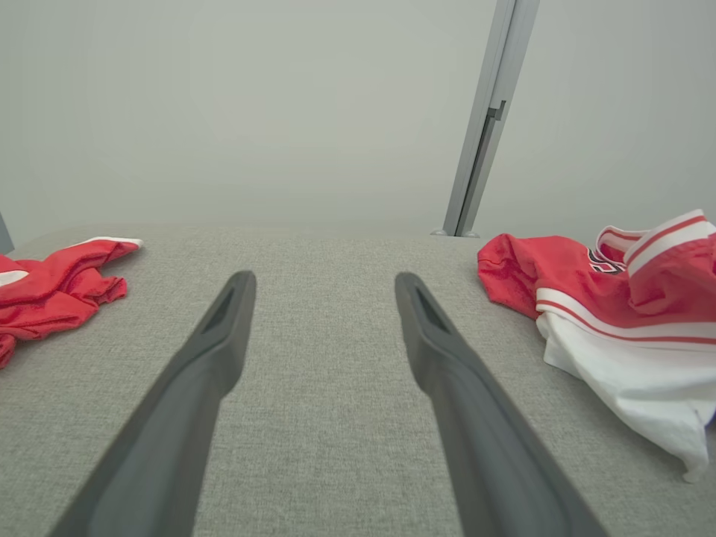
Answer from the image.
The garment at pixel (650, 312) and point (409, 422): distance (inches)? approx. 7.0 inches
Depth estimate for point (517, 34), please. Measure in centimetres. approx. 60.6 centimetres
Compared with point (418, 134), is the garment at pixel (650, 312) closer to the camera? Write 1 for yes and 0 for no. 1
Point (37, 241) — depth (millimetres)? approx. 405 millimetres
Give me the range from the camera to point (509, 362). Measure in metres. approx. 0.275 metres
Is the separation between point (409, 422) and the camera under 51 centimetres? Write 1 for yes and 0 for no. 1
